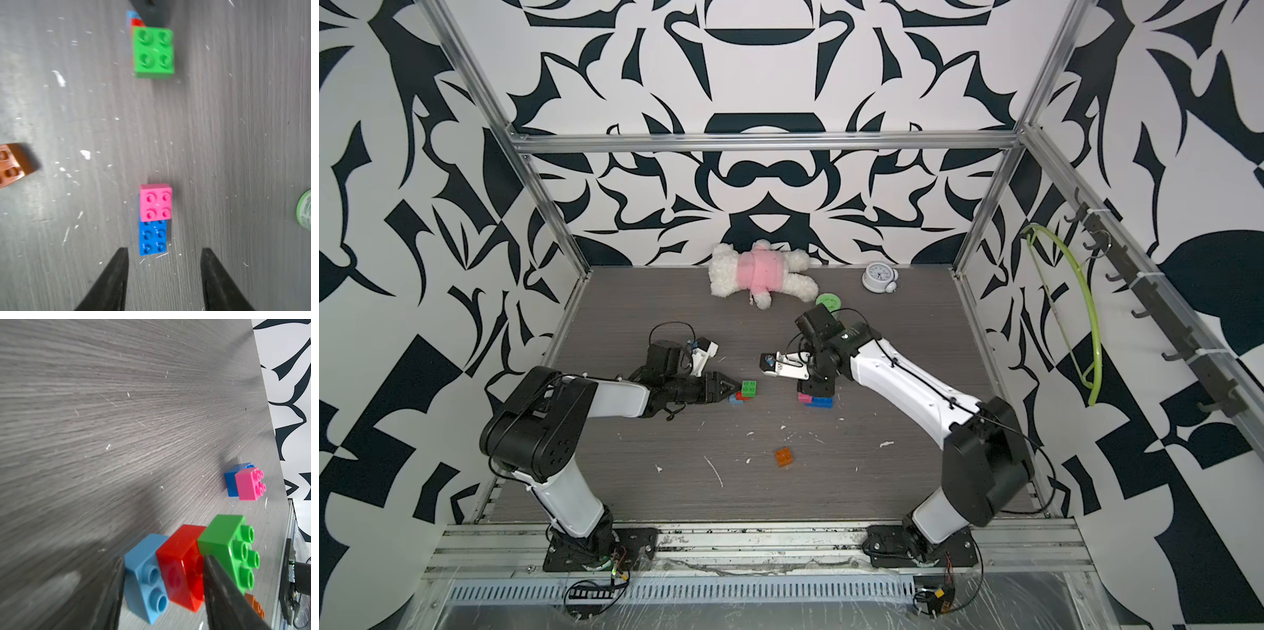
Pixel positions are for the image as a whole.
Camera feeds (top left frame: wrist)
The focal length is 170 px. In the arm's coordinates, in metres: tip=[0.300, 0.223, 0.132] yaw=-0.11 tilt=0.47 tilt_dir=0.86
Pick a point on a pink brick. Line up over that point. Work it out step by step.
Pink brick: pixel (156, 202)
Spot straight below the gripper: (149, 203)
Error right in the image ≈ 0.006 m
Error up in the image ≈ 0.000 m
Image right, in the arm's axes = (cos(yaw), sin(yaw)) = (cos(-0.11), sin(-0.11)) = (0.994, -0.110)
Image up, in the arm's axes = (-sin(yaw), cos(yaw)) = (0.110, 0.994)
Move = error right × image right + error up × image up = 0.006 × (0.994, -0.110) + 0.000 × (0.110, 0.994) = (0.006, -0.001) m
Target = tip + move = (0.300, 0.223) + (0.006, -0.001) = (0.306, 0.222) m
Distance to move = √(0.006² + (-0.001)²) = 0.006 m
Lined up already (within 0.02 m)? 0.006 < 0.02, so yes
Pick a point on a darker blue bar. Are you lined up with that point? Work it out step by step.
Darker blue bar: pixel (152, 236)
Spot straight below the gripper: (149, 203)
Error right in the image ≈ 0.004 m
Error up in the image ≈ -0.040 m
Image right, in the arm's axes = (cos(yaw), sin(yaw)) = (cos(-0.11), sin(-0.11)) = (0.994, -0.110)
Image up, in the arm's axes = (-sin(yaw), cos(yaw)) = (0.110, 0.994)
Move = error right × image right + error up × image up = 0.004 × (0.994, -0.110) + (-0.040) × (0.110, 0.994) = (0.000, -0.040) m
Target = tip + move = (0.300, 0.223) + (0.000, -0.040) = (0.300, 0.183) m
Distance to move = √(0.000² + (-0.040)²) = 0.040 m
Lined up (within 0.02 m)? 0.040 ≥ 0.02, so no
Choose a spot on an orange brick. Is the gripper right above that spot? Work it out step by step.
Orange brick: pixel (0, 166)
Spot straight below the gripper: (149, 203)
Error right in the image ≈ -0.131 m
Error up in the image ≈ 0.037 m
Image right, in the arm's axes = (cos(yaw), sin(yaw)) = (cos(-0.11), sin(-0.11)) = (0.994, -0.110)
Image up, in the arm's axes = (-sin(yaw), cos(yaw)) = (0.110, 0.994)
Move = error right × image right + error up × image up = -0.131 × (0.994, -0.110) + 0.037 × (0.110, 0.994) = (-0.126, 0.051) m
Target = tip + move = (0.300, 0.223) + (-0.126, 0.051) = (0.174, 0.274) m
Distance to move = √((-0.126)² + 0.051²) = 0.136 m
Lined up (within 0.02 m)? 0.136 ≥ 0.02, so no
